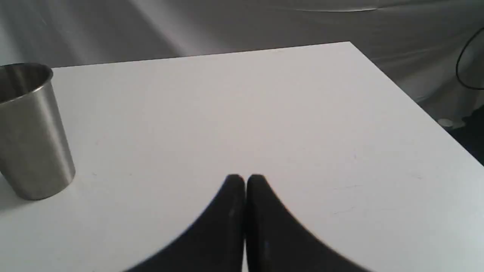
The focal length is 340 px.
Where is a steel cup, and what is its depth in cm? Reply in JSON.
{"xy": [31, 133], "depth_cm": 32.5}
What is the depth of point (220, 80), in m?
0.590
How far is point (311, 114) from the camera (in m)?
0.499
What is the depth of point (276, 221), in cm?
8.5
